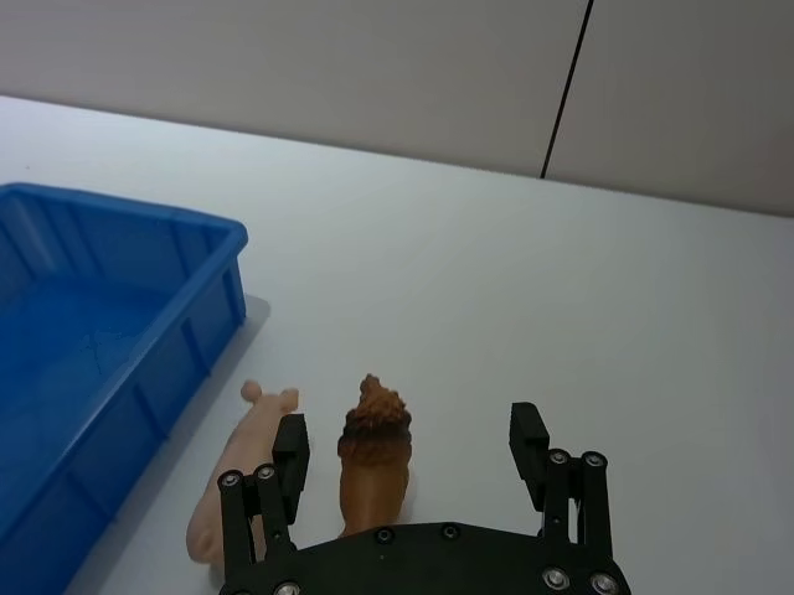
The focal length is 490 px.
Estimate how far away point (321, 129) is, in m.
0.550
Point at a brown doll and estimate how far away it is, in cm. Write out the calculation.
Location: (374, 446)
Edge pixels: (340, 456), (411, 453)
Apparent size = sqrt((411 - 340)^2 + (456 - 453)^2) = 71 px
Real size: about 3.1 cm
Depth = focal length * real size / apparent size = 490 * 3.1 / 71 = 21.4 cm
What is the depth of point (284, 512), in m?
0.138
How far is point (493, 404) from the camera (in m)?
0.305
